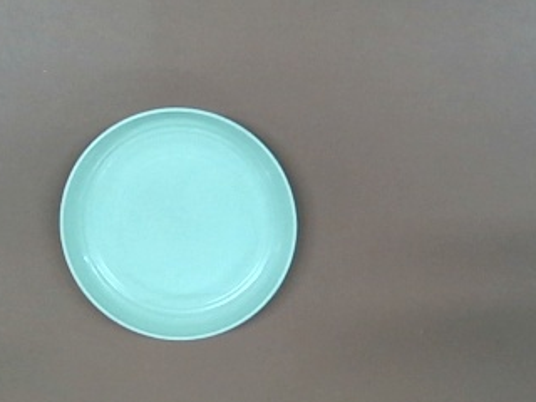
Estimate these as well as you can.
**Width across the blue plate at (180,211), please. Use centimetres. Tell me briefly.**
The blue plate at (180,211) is approximately 19.7 cm in width.

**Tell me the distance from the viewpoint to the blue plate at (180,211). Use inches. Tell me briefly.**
From the viewpoint of this photo, the blue plate at (180,211) is 22.2 in away.

